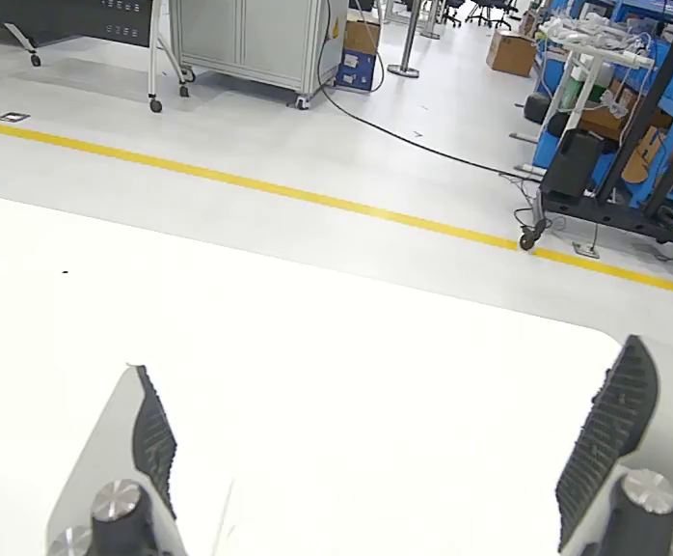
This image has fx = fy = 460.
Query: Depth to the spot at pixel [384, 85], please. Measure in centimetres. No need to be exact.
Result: Around 420 cm.
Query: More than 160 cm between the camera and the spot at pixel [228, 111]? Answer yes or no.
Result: Yes.
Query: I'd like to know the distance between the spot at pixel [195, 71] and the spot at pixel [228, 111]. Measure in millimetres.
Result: Somewhere around 843 mm.
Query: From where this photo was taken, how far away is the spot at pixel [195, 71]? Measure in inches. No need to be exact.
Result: Somewhere near 143 in.
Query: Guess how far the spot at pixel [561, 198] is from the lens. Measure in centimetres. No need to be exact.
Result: Roughly 229 cm.
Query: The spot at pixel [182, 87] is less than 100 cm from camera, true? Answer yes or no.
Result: No.
